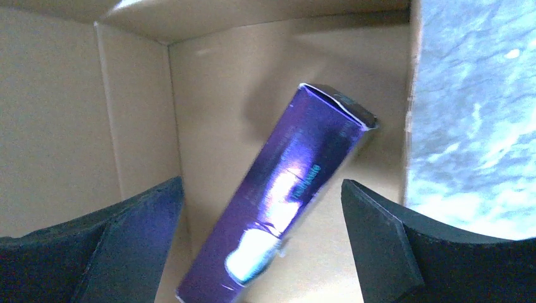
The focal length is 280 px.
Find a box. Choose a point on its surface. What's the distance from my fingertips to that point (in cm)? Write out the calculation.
Where the fingertips would meet: at (262, 184), depth ≈ 14.9 cm
Box: at (322, 125), depth ≈ 12.9 cm
Forward = object depth - fingertip depth = 12.9 - 14.9 = -2.0 cm
Right of the fingertips ≈ 2.9 cm
Down from the fingertips ≈ -3.0 cm
Straight-line distance = √(forward² + right² + down²) = √((-2.0)² + 2.9² + (-3.0)²) = 4.6 cm
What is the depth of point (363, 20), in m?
0.166
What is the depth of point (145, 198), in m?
0.109
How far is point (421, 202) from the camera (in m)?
0.173
